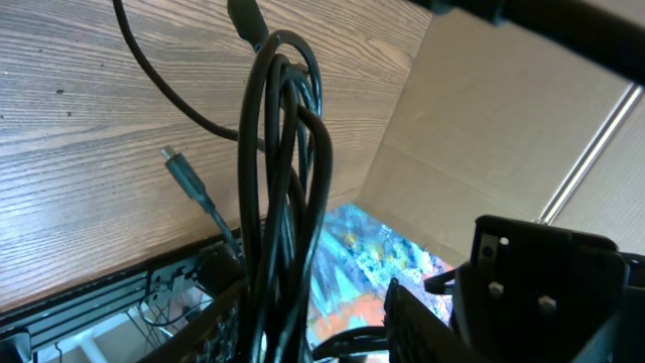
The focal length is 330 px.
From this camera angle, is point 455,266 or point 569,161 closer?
point 569,161

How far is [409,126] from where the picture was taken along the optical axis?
85.8 centimetres

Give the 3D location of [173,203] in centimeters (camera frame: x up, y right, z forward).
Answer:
(-2.9, -20.3, 44.3)

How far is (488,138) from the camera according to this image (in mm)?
759

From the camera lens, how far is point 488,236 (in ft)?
0.611

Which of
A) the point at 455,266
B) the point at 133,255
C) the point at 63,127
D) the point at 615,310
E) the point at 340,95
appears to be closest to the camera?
the point at 615,310

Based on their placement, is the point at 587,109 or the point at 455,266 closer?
the point at 587,109

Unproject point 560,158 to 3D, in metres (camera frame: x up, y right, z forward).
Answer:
(0.049, 0.503, 0.689)

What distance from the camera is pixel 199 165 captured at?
44.6 centimetres

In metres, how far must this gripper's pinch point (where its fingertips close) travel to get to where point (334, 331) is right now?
1.165

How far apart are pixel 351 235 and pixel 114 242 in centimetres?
72.9

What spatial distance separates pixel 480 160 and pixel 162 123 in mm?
688

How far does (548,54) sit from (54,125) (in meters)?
0.829

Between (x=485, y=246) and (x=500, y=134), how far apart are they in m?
0.654

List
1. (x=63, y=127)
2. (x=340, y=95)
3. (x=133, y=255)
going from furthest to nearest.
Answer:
(x=340, y=95) → (x=133, y=255) → (x=63, y=127)

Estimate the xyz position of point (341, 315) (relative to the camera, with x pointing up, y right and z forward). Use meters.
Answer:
(-0.454, 0.060, 1.116)

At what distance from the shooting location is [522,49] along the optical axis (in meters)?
0.694

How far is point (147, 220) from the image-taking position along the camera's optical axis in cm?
42.2

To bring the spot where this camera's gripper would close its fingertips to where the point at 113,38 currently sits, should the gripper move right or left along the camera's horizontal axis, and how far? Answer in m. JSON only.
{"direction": "left", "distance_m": 0.190}

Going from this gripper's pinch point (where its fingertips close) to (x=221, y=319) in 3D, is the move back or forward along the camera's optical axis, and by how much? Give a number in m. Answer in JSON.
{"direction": "back", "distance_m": 0.026}

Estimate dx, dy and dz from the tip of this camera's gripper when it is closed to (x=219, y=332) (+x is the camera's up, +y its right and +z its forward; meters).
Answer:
(0.004, -0.020, -0.030)

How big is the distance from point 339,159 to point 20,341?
1.952ft

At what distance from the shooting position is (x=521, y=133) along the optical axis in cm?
72.0

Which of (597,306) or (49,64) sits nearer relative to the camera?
(597,306)

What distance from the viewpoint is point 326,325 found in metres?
1.162

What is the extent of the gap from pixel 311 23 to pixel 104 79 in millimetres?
291

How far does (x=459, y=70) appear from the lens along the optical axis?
769mm
